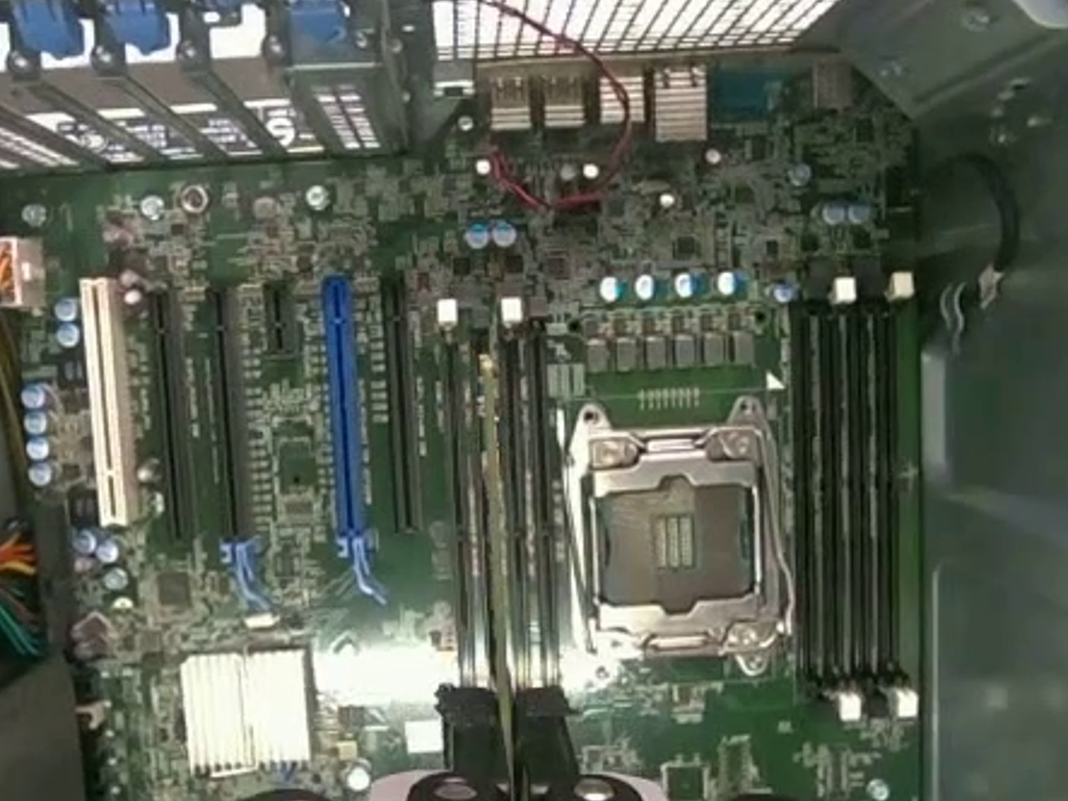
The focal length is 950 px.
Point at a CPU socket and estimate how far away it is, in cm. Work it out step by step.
Pixel: (678, 556)
Edges: (673, 430), (686, 651)
Size in pixels = √((686 − 673)² + (651 − 430)²) = 221 px
Real size ≈ 8.2 cm
Depth = focal length × real size / size in pixels = 950 × 8.2 / 221 = 35.2 cm
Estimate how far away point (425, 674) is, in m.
0.351
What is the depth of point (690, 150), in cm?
33.5
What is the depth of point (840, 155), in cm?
33.7
